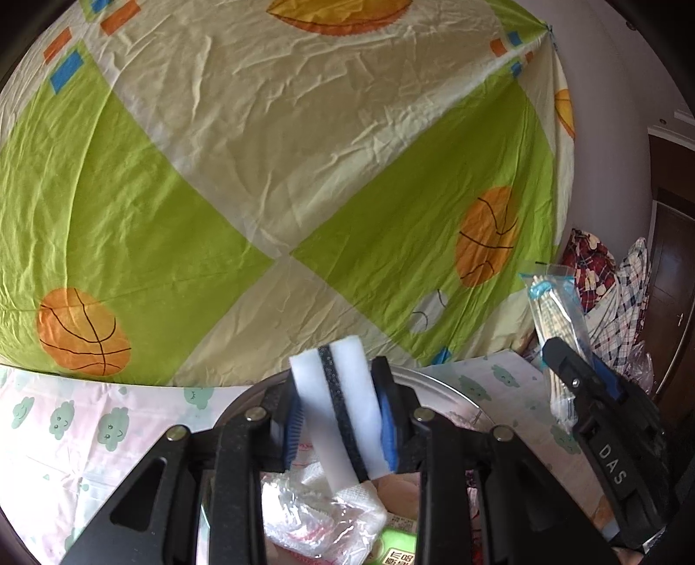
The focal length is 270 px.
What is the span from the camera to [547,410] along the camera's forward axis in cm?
30.8

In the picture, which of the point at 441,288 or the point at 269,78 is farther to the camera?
the point at 441,288

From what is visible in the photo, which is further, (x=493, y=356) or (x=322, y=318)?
(x=493, y=356)

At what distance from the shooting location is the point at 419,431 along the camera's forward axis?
0.241 feet

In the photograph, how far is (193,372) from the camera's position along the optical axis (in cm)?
29.3

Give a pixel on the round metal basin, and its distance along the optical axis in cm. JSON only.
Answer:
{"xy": [451, 391], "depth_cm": 26.8}

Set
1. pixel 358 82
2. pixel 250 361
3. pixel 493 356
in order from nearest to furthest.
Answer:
pixel 358 82 → pixel 250 361 → pixel 493 356

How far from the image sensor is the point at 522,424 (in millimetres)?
287

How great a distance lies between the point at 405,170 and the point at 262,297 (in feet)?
0.671

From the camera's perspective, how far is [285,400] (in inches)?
3.38

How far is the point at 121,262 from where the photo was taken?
18.1 centimetres

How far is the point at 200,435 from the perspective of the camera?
0.072 m

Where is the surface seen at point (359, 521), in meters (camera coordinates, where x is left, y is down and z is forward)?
(-0.013, 0.142, 0.124)

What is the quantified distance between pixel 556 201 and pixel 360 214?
15.57 inches

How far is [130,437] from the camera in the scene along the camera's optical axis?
19.5 cm

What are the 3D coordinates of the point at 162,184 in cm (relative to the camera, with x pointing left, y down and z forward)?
(14.6, -9.3, 16.9)

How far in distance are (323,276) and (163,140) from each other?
0.216 meters

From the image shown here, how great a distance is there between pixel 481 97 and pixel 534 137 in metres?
0.161
